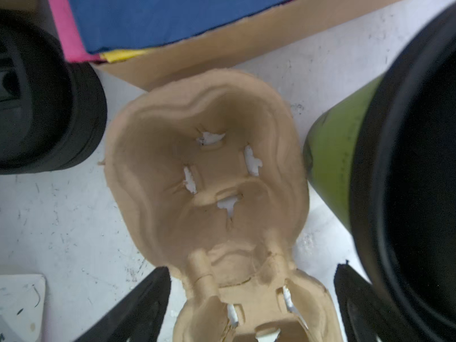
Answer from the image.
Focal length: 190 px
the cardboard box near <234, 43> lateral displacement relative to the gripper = 1.0 cm left
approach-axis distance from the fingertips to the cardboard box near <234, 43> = 6.2 cm
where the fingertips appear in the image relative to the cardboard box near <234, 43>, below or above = below
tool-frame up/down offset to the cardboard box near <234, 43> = 9.8 cm up
